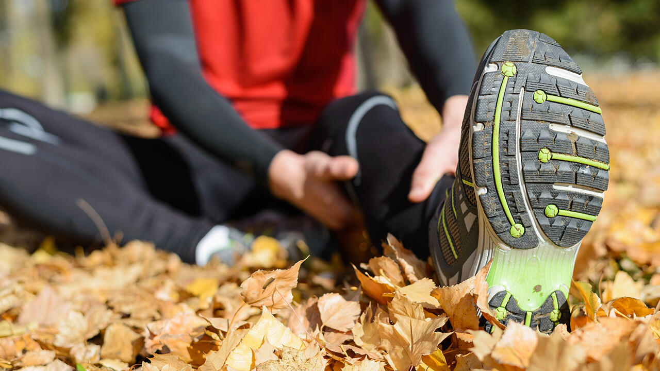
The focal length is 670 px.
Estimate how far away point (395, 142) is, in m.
0.799
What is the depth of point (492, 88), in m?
0.559
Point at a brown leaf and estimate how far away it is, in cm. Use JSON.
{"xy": [409, 334], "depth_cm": 56.8}
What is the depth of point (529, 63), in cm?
56.1
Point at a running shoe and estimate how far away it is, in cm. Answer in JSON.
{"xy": [524, 180], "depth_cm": 55.9}
